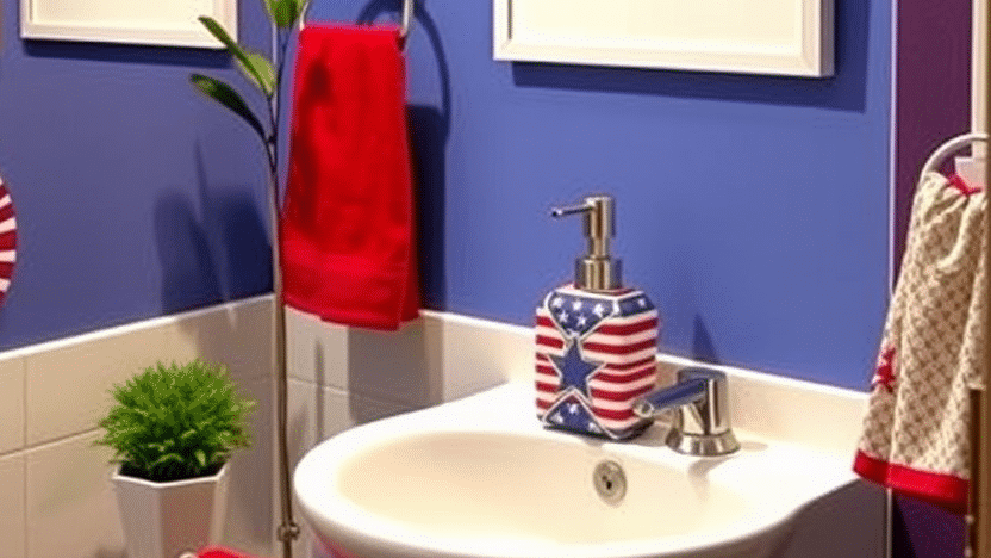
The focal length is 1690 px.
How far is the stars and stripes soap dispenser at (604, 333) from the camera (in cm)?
184.3
